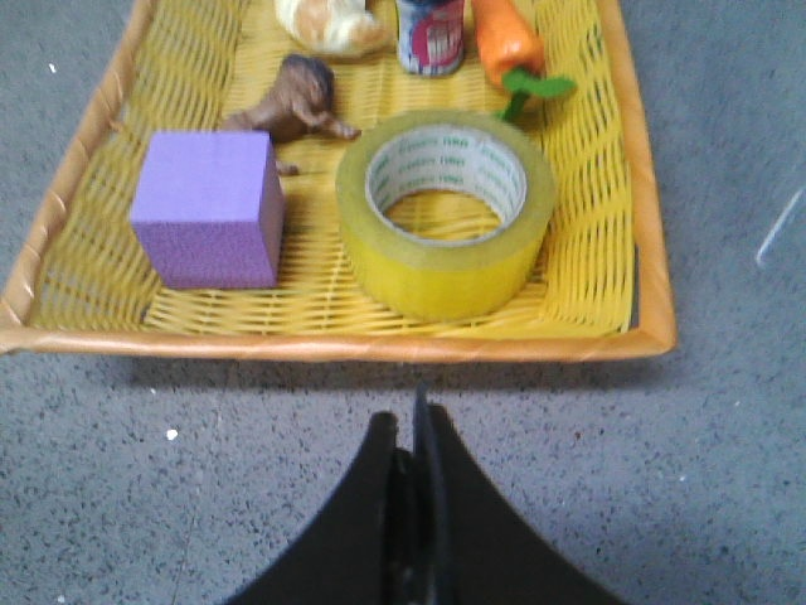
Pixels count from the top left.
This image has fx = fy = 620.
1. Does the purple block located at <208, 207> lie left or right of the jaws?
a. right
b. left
b. left
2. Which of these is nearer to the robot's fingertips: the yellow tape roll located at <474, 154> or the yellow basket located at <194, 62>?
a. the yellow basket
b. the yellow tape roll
b. the yellow tape roll
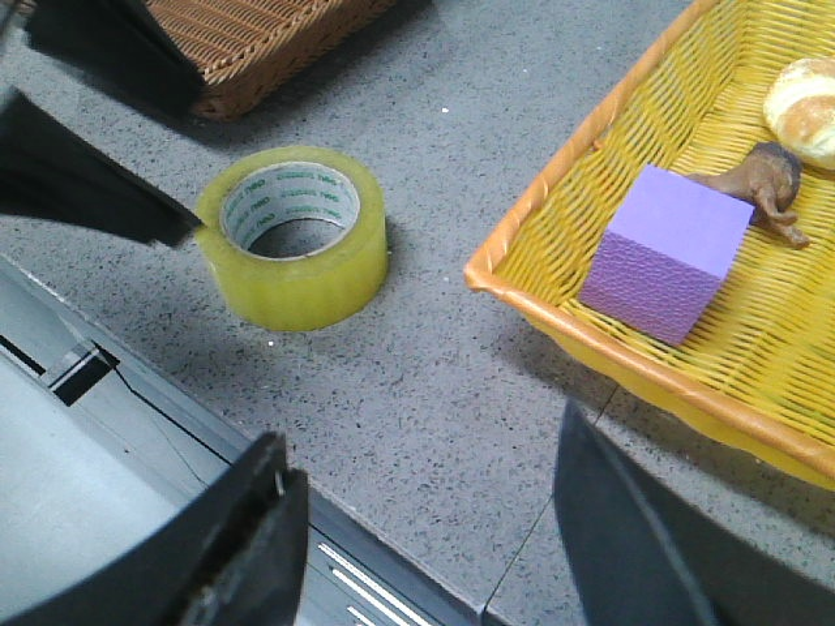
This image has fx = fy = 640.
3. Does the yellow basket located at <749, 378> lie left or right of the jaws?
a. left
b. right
b. right
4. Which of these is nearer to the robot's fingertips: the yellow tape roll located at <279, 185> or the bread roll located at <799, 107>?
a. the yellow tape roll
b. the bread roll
a. the yellow tape roll
